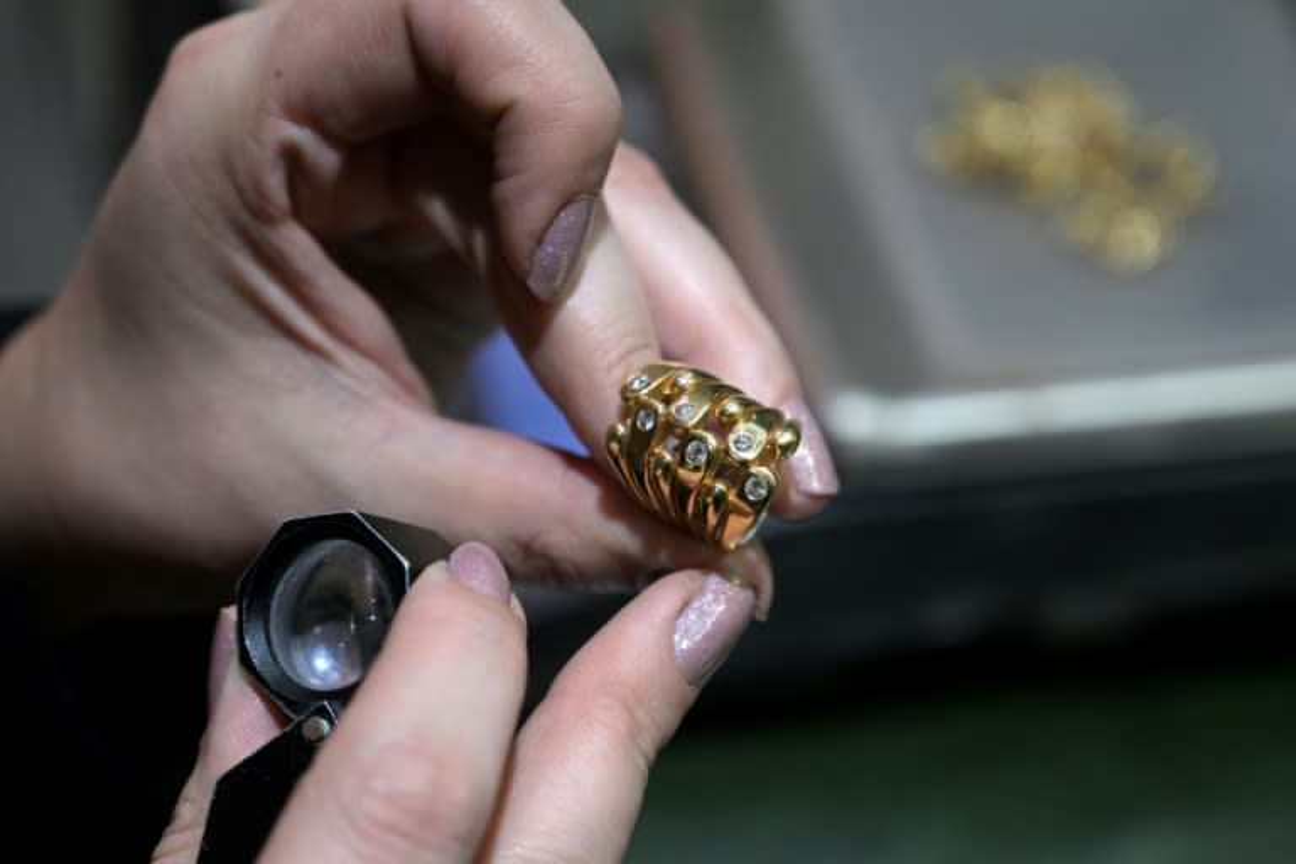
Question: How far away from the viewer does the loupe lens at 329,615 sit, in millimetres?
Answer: 226 mm

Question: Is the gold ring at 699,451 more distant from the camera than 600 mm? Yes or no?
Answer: no

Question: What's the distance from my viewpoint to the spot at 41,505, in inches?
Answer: 12.0 in

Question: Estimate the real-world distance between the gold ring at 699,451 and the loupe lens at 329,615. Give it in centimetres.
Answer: 4.7 cm

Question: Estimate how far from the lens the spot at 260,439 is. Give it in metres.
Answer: 0.278 m

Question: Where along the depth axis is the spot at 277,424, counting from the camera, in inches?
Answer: 10.9 in

